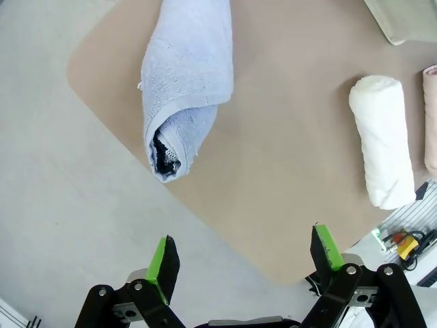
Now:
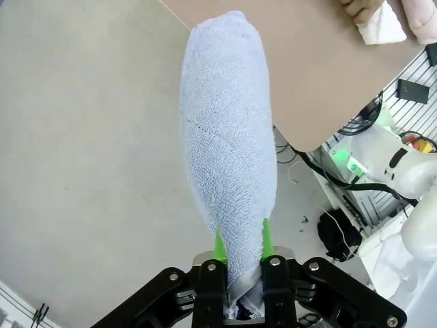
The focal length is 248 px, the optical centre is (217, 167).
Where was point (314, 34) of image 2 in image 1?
[313, 192]
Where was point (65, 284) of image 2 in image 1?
[57, 303]
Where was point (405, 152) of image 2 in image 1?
hidden
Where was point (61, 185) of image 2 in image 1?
[52, 220]
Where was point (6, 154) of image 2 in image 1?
out of view
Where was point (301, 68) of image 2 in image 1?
[292, 226]
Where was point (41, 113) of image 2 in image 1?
[30, 150]
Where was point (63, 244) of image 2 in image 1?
[55, 270]
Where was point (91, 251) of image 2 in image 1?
[82, 279]
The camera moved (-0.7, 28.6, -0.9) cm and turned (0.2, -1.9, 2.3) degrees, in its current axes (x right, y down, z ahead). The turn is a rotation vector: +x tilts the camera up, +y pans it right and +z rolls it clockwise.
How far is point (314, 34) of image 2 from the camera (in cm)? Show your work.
Same point in image 1: (313, 192)
Lens distortion: too large to triangulate
Depth: about 39.6 cm
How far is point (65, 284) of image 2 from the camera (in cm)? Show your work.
Same point in image 1: (57, 303)
Lens distortion: too large to triangulate
Depth: about 186.2 cm
